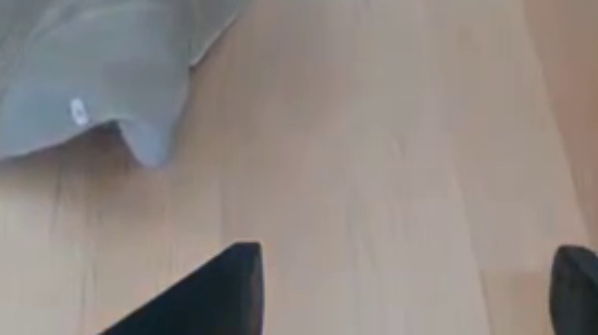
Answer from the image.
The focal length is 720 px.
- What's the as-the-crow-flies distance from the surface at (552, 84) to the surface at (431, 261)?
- 4 inches
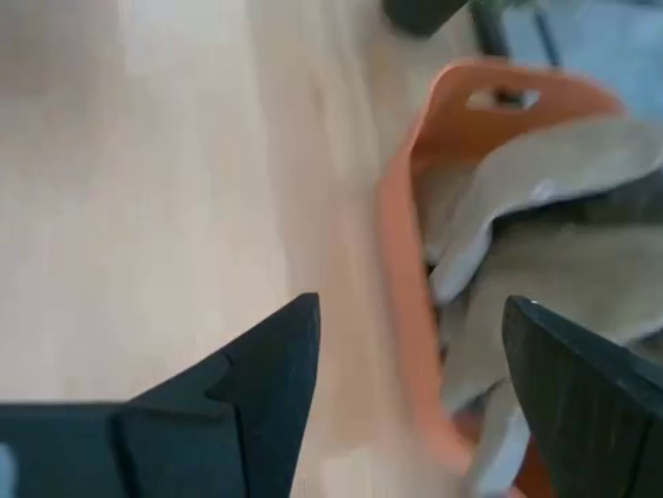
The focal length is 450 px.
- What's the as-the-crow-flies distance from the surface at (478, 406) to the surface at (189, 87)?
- 12 inches
